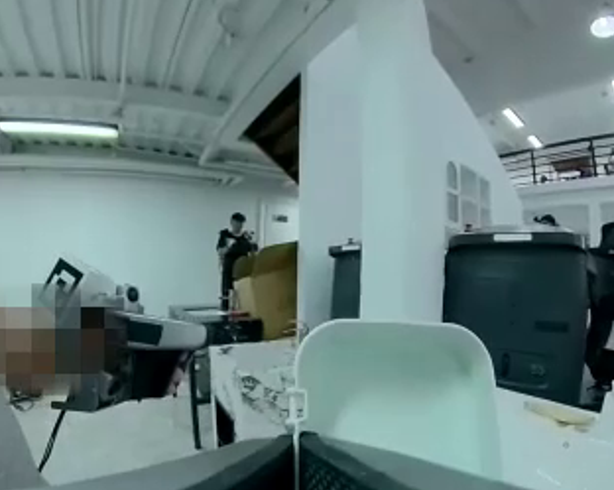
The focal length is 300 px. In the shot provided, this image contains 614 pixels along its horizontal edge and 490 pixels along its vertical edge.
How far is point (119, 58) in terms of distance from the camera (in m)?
2.080

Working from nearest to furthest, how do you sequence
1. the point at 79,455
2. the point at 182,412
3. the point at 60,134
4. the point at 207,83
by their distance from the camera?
the point at 79,455 < the point at 182,412 < the point at 207,83 < the point at 60,134

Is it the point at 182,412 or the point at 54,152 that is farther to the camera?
the point at 54,152

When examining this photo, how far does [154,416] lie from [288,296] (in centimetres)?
143.5

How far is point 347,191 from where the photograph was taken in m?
2.065

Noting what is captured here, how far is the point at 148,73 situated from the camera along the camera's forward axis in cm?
236.1

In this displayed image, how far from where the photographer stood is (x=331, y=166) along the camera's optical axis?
202.6 centimetres

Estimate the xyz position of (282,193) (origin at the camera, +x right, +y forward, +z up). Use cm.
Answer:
(-38.1, 463.8, 80.2)

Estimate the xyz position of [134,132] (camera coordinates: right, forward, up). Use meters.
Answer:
(-2.128, 3.367, 1.450)

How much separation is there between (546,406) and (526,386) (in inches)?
8.68

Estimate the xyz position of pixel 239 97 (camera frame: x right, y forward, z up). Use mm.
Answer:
(-602, 2559, 1341)

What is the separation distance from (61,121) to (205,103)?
143.0cm

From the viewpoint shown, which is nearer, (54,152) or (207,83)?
(207,83)

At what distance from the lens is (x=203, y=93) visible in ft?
9.134

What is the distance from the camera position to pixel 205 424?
5.607ft

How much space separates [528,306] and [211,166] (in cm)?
397.6

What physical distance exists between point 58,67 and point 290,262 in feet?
8.807

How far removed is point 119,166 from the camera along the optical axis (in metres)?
3.524

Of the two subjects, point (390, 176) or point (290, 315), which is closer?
point (390, 176)

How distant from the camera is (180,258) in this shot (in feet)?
12.966

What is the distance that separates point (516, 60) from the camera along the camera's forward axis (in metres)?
3.955

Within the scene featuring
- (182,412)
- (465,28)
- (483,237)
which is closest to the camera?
(483,237)

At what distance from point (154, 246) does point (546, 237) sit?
411.6cm
